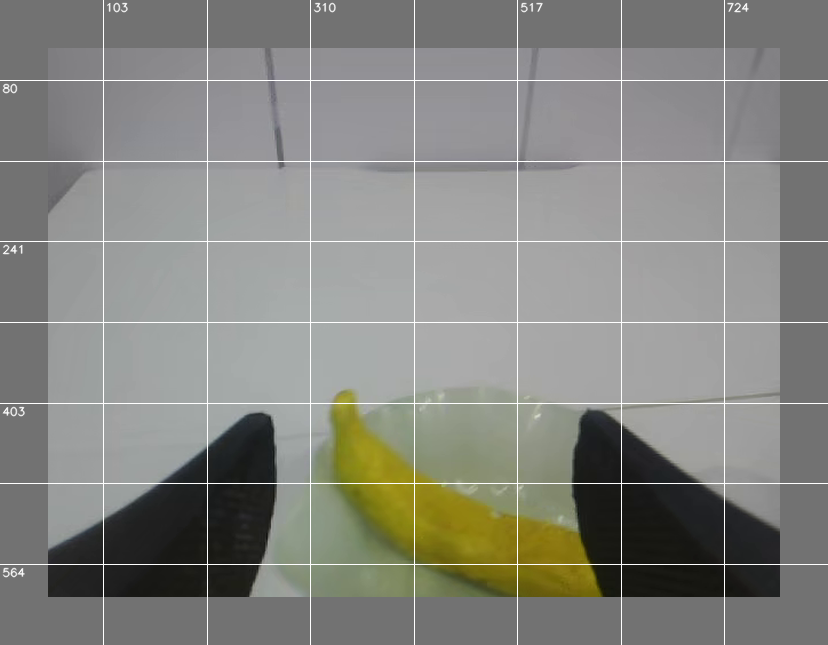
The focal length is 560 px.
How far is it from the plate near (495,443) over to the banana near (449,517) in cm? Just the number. 7.4
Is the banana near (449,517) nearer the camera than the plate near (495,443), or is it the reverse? banana
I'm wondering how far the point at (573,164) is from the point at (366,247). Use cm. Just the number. 46.9
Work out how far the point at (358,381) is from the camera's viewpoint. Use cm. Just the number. 46.4
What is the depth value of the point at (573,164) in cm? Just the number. 96.5
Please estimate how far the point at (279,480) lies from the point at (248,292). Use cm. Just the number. 25.5
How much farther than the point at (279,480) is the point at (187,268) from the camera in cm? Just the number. 24.0
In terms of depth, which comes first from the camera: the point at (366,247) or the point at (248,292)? point at (248,292)
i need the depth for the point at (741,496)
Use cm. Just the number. 38.0
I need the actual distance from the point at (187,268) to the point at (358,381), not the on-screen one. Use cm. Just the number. 27.1
